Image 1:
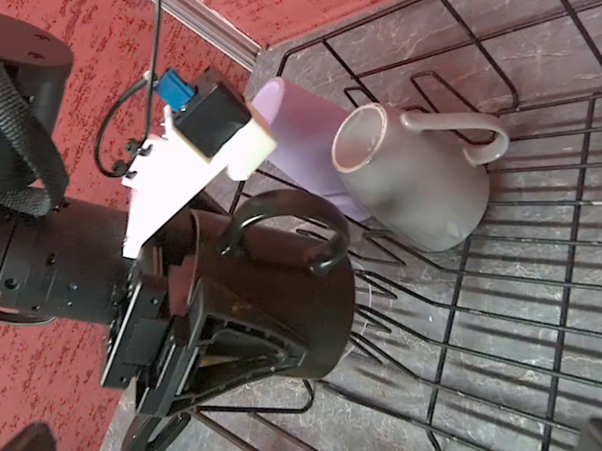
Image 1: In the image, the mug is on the right.
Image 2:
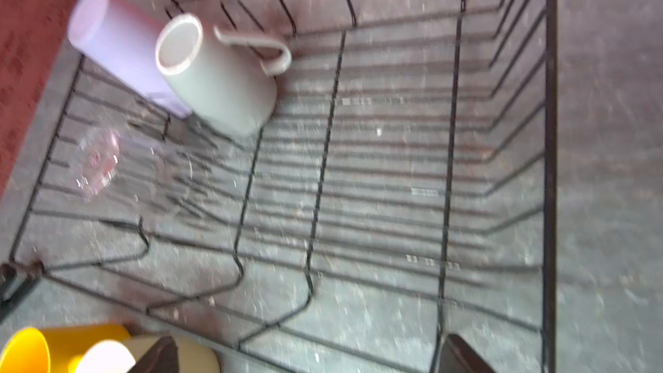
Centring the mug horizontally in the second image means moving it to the right.
